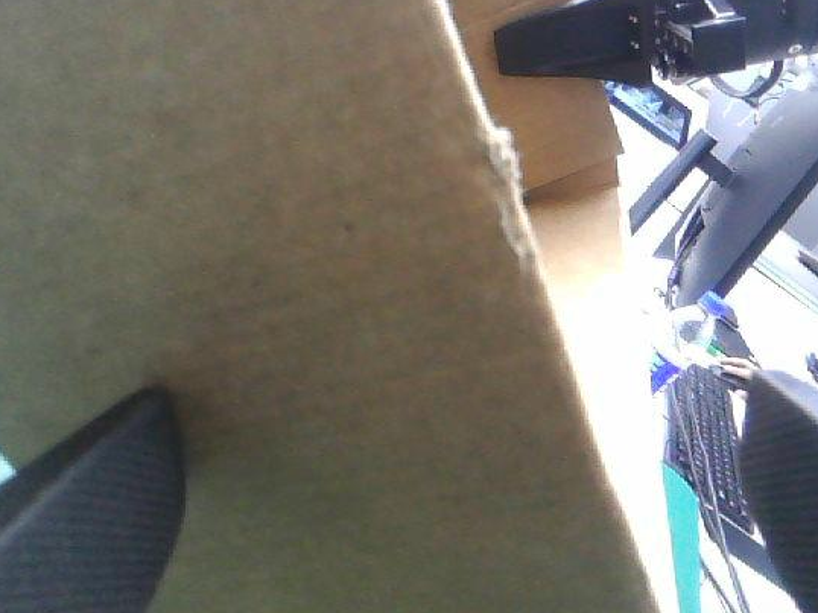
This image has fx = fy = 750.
(1) Sideways move to line up with the box @ 247,204, please.
a. right by 2.9 centimetres
b. left by 2.9 centimetres
Solution: b
(2) Please report the up or down distance, in the wrist camera image, between the gripper's pointing line and the box @ 247,204.
a. up by 4.0 centimetres
b. down by 4.0 centimetres
Solution: a
